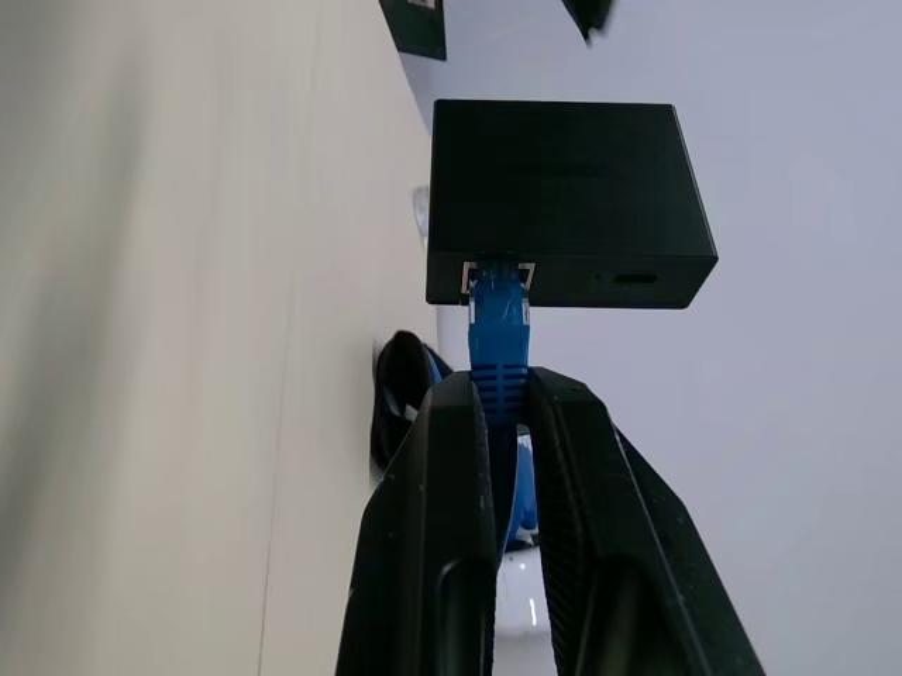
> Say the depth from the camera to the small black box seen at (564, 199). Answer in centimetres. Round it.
11 centimetres
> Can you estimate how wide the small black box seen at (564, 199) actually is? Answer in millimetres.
54 millimetres
